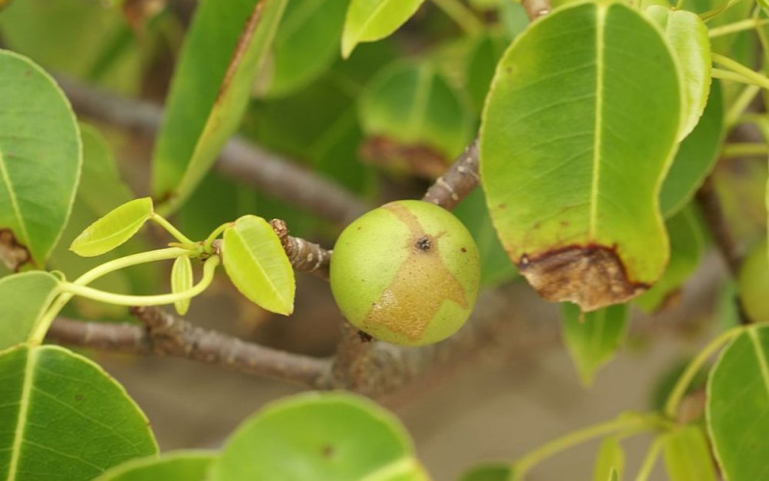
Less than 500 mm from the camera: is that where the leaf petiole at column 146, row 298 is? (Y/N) Y.
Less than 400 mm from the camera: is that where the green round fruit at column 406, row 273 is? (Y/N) Y.
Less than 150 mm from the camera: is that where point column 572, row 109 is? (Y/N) N.
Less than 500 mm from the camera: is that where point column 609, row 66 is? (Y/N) Y.
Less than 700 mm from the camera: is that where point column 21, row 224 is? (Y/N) Y.
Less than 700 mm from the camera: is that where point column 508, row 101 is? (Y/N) Y.
